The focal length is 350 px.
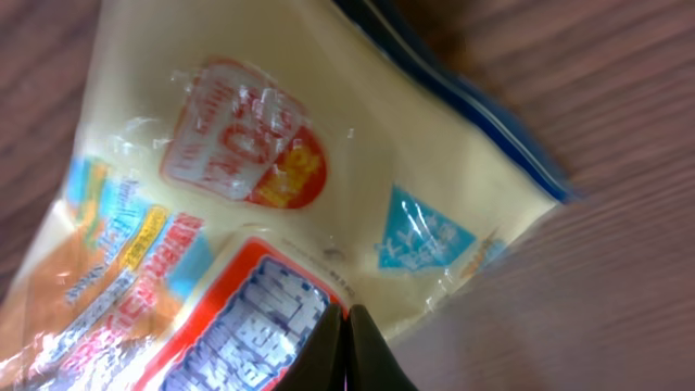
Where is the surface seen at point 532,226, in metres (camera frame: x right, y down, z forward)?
(0.073, 0.013, 0.136)

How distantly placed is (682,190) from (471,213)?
78mm

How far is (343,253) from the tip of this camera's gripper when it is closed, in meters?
0.040

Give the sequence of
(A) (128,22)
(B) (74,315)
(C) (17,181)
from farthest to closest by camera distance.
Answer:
(B) (74,315), (C) (17,181), (A) (128,22)

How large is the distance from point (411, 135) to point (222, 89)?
0.061 metres

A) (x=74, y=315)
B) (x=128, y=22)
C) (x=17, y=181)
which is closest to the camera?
(x=128, y=22)

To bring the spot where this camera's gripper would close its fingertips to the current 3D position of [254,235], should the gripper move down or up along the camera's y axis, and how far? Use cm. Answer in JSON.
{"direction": "up", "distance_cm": 2.0}

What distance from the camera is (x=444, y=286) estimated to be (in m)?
0.153

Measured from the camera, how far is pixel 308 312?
12.8 cm

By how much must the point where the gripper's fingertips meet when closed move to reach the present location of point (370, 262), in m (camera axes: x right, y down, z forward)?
(0.010, -0.008, 0.042)

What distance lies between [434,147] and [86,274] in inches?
5.42

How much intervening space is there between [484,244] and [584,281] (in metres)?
0.057

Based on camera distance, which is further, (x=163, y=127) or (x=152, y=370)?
(x=152, y=370)

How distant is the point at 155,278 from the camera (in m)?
0.130

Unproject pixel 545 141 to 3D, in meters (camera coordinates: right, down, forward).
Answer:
(0.067, -0.017, 0.116)

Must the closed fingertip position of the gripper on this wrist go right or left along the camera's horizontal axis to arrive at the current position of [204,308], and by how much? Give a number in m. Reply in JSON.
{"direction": "left", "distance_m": 0.052}

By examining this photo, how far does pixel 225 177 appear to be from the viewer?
117 millimetres

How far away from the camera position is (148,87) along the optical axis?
10.5 cm

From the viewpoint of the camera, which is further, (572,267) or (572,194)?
(572,267)

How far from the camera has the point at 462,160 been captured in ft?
0.399

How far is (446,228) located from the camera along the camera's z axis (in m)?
0.135

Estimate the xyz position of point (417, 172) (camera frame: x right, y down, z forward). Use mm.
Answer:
(26, -8, 124)

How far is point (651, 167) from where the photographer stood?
123 millimetres

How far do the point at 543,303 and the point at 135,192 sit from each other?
0.581 feet

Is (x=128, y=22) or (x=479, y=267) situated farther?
(x=479, y=267)

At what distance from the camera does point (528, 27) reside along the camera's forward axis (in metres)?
0.096

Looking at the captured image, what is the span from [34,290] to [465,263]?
17.6 centimetres
